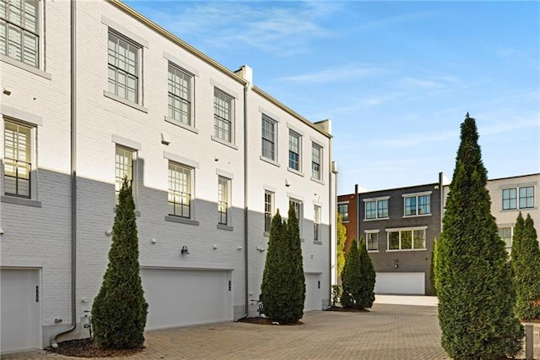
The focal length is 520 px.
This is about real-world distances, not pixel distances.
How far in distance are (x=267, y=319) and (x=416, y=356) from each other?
311 inches

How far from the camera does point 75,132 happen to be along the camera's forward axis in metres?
12.8

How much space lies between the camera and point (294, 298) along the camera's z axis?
60.3 ft

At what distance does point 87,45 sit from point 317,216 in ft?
51.1

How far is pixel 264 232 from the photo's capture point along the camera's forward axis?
21031 mm

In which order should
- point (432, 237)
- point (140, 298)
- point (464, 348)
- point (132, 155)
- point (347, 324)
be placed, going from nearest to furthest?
point (464, 348) → point (140, 298) → point (132, 155) → point (347, 324) → point (432, 237)

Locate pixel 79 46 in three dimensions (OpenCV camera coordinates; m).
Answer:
(-4.82, -3.39, 13.16)

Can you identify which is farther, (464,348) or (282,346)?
(282,346)

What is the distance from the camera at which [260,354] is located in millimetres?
11961

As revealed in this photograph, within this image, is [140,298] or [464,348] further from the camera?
[140,298]

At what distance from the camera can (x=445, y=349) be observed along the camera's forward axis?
412 inches

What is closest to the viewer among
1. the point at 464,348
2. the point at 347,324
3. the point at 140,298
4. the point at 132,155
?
the point at 464,348

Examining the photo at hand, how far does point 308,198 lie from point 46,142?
15009 millimetres

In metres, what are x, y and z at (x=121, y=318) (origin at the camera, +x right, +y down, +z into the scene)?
(-3.26, 3.02, 11.37)

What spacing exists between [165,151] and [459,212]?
906cm

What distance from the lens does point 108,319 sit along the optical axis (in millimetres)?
11312

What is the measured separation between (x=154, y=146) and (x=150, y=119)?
32.0 inches

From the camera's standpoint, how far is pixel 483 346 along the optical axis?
991 cm

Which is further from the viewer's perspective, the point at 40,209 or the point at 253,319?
the point at 253,319

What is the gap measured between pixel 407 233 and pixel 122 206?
3663cm

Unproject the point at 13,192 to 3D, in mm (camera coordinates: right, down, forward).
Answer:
(-5641, 269, 11406)

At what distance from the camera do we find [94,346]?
38.0 ft

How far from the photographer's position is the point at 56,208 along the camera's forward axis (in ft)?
39.9
